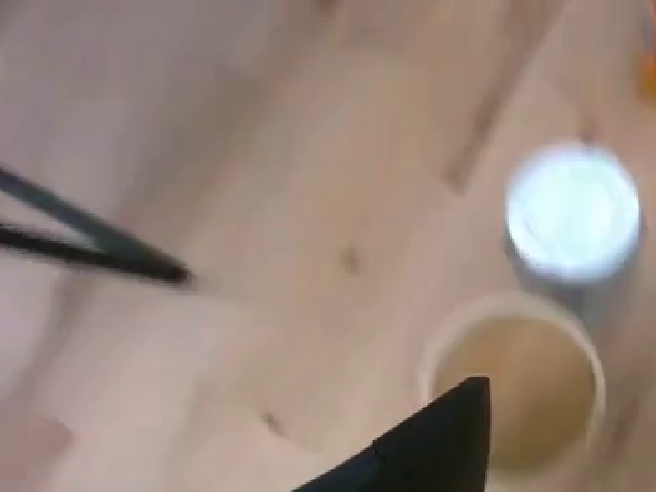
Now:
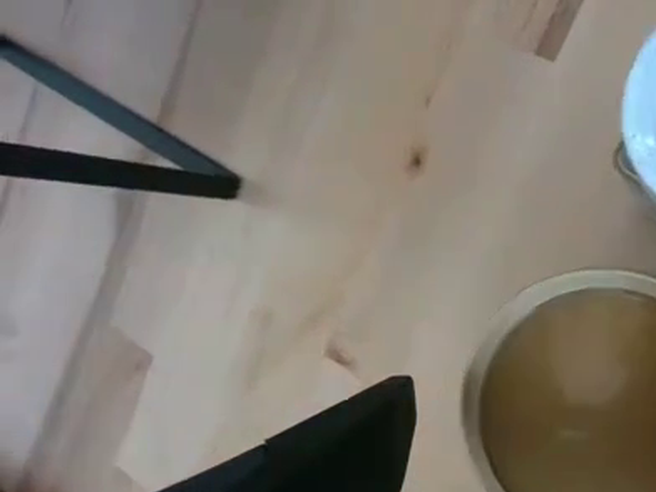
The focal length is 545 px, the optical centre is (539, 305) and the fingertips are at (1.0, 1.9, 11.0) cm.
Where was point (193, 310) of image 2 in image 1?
[128, 387]
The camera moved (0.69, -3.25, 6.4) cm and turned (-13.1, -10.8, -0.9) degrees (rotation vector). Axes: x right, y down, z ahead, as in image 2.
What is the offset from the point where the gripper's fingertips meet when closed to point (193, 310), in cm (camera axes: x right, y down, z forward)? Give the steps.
Match in image 1: (128, 387)
Lens distortion: small
Corrected for the turn = (128, 387) rotated by (13.1, 10.8, 0.9) degrees = (272, 254)
Disparity in x = 272 - 193 = 79 px
Pixels from centre = 272 - 539 = -267 px
Depth = (focal length × move right - pixels from centre × move ahead) / disparity = (545 × 0.69 - (-267) × 6.4) / 79 = (376.05 - (-1708.8)) / 79 = 2084.85 / 79 = 26.4 cm
Right of the camera ≈ -17.0 cm
Down from the camera ≈ 0.2 cm
From the fingertips = (right, down, depth) - fingertips = (-17.0, 0.2, 26.4) - (1.0, 1.9, 11.0) = (-18.0, -1.7, 15.4) cm
Between the fingers? no
